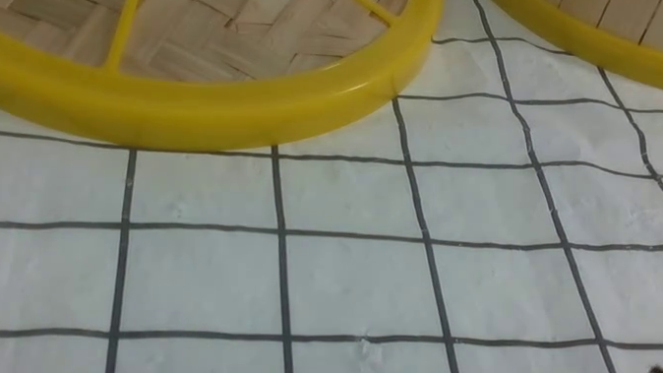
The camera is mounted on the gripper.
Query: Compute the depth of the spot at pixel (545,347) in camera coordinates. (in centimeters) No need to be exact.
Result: Approx. 26 centimetres.
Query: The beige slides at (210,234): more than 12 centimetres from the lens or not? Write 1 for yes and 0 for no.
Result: I can't find the beige slides in this picture.
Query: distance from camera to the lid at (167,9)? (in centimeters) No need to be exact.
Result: Approx. 31 centimetres.
